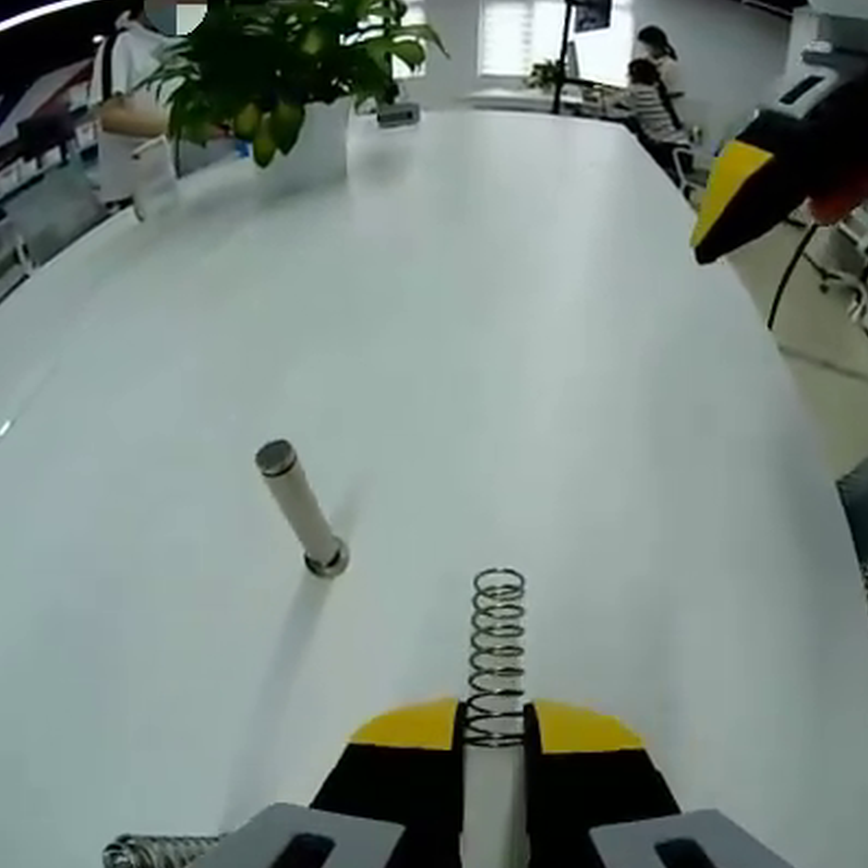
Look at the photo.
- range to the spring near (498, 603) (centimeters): 15
